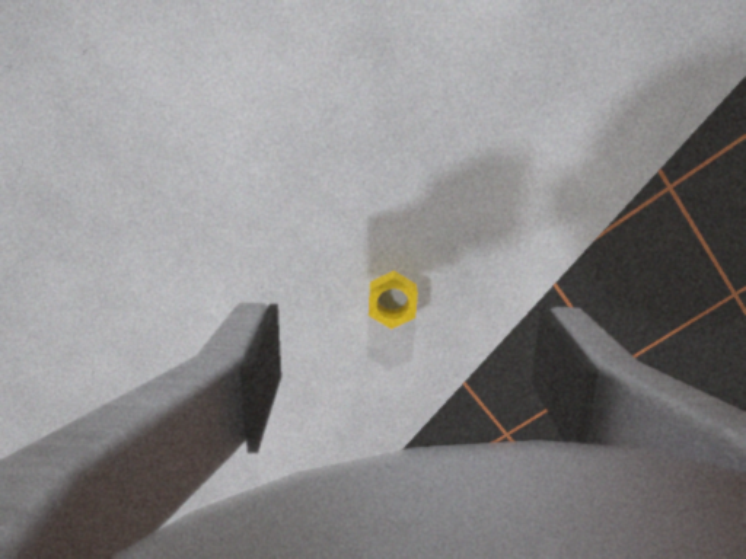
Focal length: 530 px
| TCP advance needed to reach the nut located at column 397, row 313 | 2 inches |
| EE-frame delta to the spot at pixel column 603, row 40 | right 2 inches, up 3 inches, forward 2 inches |
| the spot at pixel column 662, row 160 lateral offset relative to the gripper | right 3 inches |
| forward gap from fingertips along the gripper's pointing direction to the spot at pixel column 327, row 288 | 2 inches |
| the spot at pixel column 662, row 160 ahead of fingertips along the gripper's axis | 2 inches |
